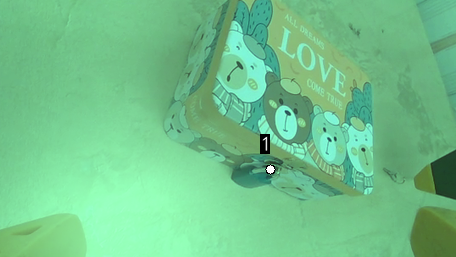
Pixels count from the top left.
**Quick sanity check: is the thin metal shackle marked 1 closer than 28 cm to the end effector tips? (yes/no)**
yes

